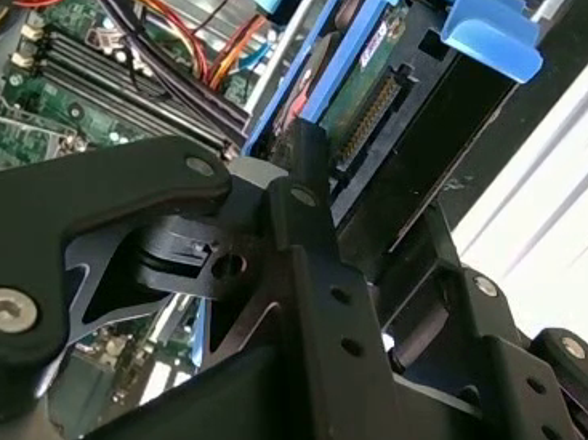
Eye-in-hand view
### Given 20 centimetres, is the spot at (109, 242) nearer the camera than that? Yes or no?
Yes

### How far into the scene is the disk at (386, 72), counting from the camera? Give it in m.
Roughly 0.134 metres.

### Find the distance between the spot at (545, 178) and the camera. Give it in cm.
It's about 44.6 centimetres away.

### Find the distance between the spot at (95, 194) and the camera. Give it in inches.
Close to 3.6 inches.

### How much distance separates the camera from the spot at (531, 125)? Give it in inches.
It's about 9.8 inches away.

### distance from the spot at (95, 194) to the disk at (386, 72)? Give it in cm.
Approximately 7.0 centimetres.

